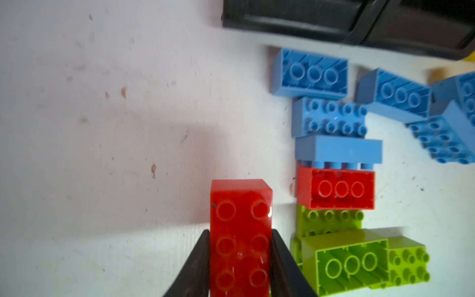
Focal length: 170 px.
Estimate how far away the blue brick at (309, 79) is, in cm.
13.8
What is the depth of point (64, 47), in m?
0.129
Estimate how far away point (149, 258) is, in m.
0.134
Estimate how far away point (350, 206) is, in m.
0.144
